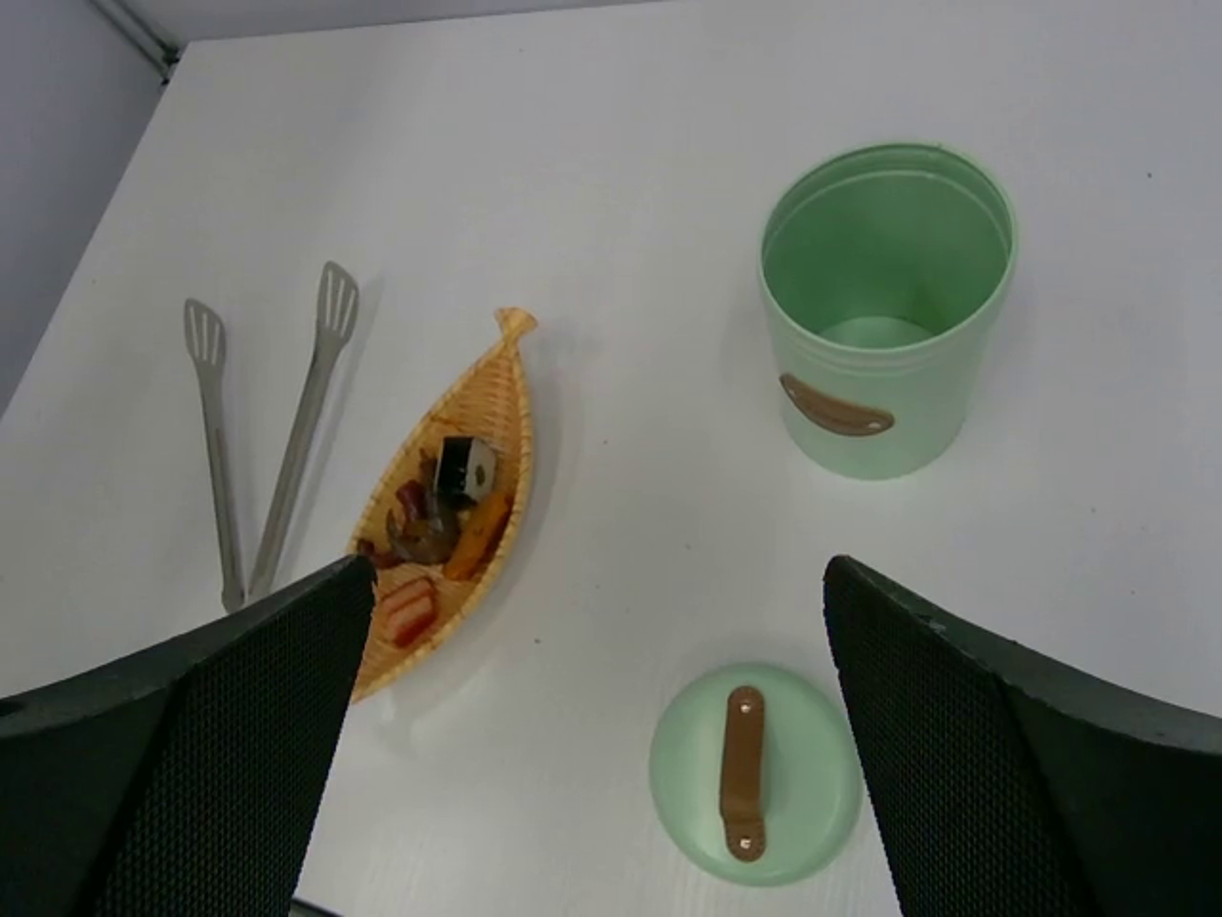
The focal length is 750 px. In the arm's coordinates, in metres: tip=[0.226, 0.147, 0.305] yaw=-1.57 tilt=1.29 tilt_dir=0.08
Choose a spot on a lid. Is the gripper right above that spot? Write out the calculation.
Lid: at (766, 753)
Where the gripper would land: (747, 702)
Gap right in the picture ≈ 0.007 m
Gap up in the picture ≈ -0.026 m
Picture right, in the arm's axes = (cos(yaw), sin(yaw)) = (cos(-1.57), sin(-1.57)) = (0.001, -1.000)
Picture up, in the arm's axes = (-sin(yaw), cos(yaw)) = (1.000, 0.001)
Move = gap right × picture right + gap up × picture up = 0.007 × (0.001, -1.000) + (-0.026) × (1.000, 0.001) = (-0.026, -0.007) m
Goal = tip + move = (0.226, 0.147) + (-0.026, -0.007) = (0.200, 0.140) m
Distance to move = √((-0.026)² + (-0.007)²) = 0.027 m
Lined up (within 0.02 m)? 0.027 ≥ 0.02, so no
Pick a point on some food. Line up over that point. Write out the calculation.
Food: at (485, 524)
Where the gripper would land: (747, 702)
Gap right in the picture ≈ -0.148 m
Gap up in the picture ≈ 0.106 m
Picture right, in the arm's axes = (cos(yaw), sin(yaw)) = (cos(-1.57), sin(-1.57)) = (0.001, -1.000)
Picture up, in the arm's axes = (-sin(yaw), cos(yaw)) = (1.000, 0.001)
Move = gap right × picture right + gap up × picture up = -0.148 × (0.001, -1.000) + 0.106 × (1.000, 0.001) = (0.106, 0.148) m
Goal = tip + move = (0.226, 0.147) + (0.106, 0.148) = (0.332, 0.295) m
Distance to move = √(0.106² + 0.148²) = 0.182 m
Lined up before the move (within 0.02 m)? 0.182 ≥ 0.02, so no
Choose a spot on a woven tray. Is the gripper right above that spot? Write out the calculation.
Woven tray: at (485, 405)
Where the gripper would land: (747, 702)
Gap right in the picture ≈ -0.158 m
Gap up in the picture ≈ 0.193 m
Picture right, in the arm's axes = (cos(yaw), sin(yaw)) = (cos(-1.57), sin(-1.57)) = (0.001, -1.000)
Picture up, in the arm's axes = (-sin(yaw), cos(yaw)) = (1.000, 0.001)
Move = gap right × picture right + gap up × picture up = -0.158 × (0.001, -1.000) + 0.193 × (1.000, 0.001) = (0.193, 0.158) m
Goal = tip + move = (0.226, 0.147) + (0.193, 0.158) = (0.419, 0.305) m
Distance to move = √(0.193² + 0.158²) = 0.249 m
Lined up (within 0.02 m)? 0.249 ≥ 0.02, so no
